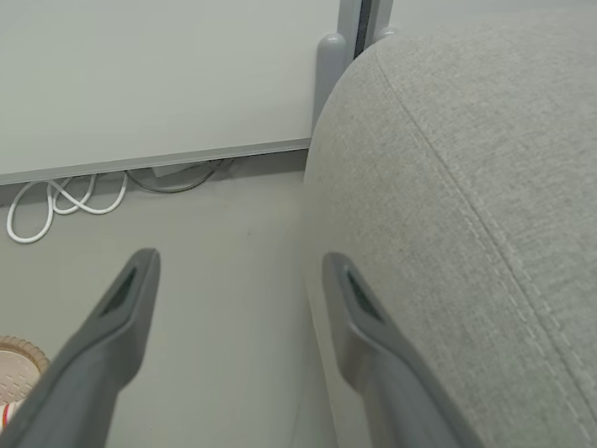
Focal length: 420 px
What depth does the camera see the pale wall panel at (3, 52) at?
18.8 in
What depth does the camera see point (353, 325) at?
3.3 in
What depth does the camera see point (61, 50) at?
19.4 in
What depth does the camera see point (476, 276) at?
6.8 in
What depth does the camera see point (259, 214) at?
26.3 in
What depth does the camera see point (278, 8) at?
21.0 in
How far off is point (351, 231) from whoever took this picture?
10.3 in
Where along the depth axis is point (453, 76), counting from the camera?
10.0 in
